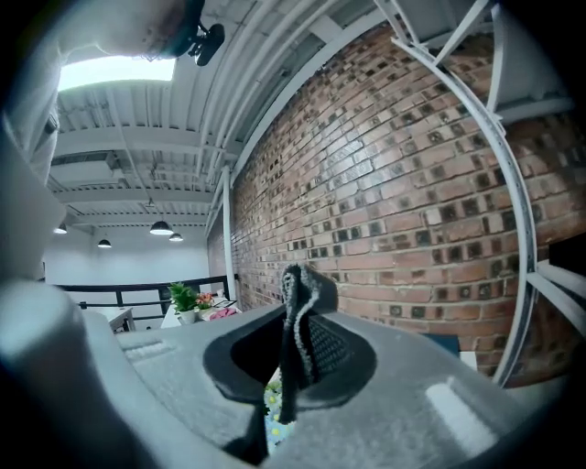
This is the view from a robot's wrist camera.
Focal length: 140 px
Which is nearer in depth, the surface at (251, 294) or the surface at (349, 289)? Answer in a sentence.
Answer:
From the camera's viewpoint, the closer of the surface at (251, 294) and the surface at (349, 289) is the surface at (349, 289).
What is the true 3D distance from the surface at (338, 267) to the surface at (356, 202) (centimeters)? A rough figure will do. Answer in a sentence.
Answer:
Going straight from the surface at (338, 267) to the surface at (356, 202) covers 29 cm.
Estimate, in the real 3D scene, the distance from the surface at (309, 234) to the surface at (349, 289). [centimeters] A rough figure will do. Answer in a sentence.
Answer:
The 3D distance between the surface at (309, 234) and the surface at (349, 289) comes to 34 cm.
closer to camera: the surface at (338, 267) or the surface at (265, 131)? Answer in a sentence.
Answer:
When the surface at (338, 267) and the surface at (265, 131) are compared by distance to the camera, the closer is the surface at (338, 267).
